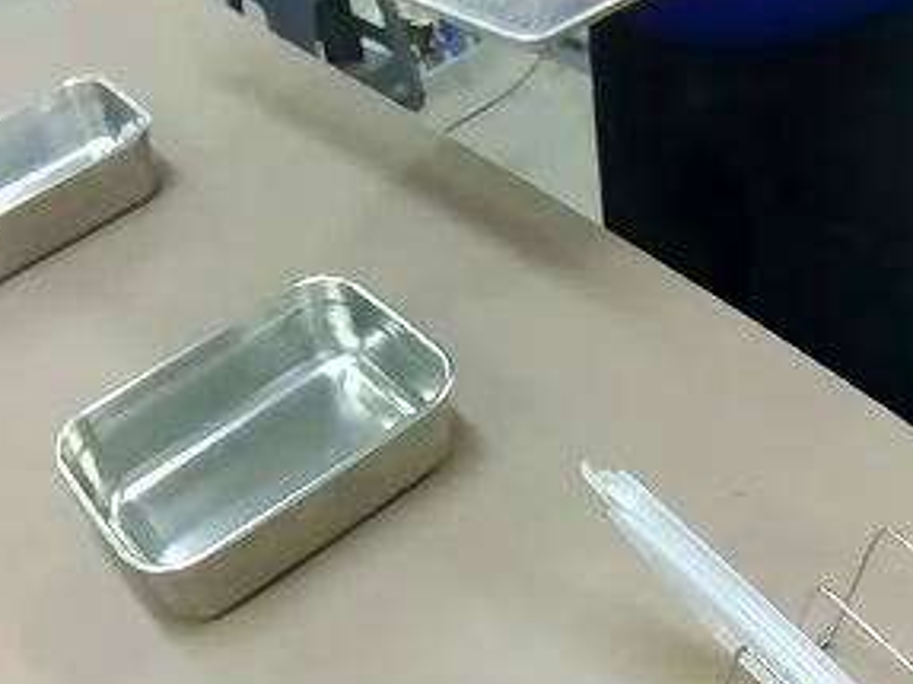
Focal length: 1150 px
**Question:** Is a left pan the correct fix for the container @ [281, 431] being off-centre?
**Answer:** yes

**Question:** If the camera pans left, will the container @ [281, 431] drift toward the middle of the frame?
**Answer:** yes

